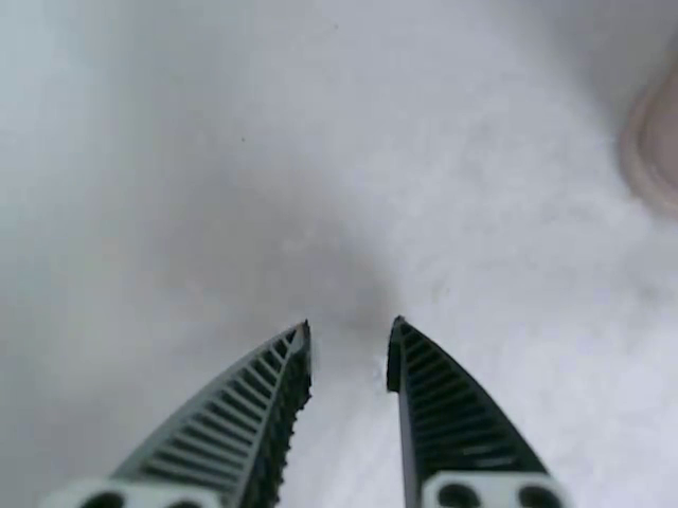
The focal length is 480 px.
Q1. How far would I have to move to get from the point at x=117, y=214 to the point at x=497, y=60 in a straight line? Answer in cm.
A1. 11.8cm.

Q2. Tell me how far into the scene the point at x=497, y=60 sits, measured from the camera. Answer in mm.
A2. 131mm.

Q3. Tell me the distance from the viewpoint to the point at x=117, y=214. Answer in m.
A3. 0.144m.

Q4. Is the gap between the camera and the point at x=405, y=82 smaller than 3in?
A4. No.

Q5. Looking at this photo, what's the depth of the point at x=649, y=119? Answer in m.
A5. 0.125m.

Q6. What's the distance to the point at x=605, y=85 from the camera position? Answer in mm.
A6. 128mm.

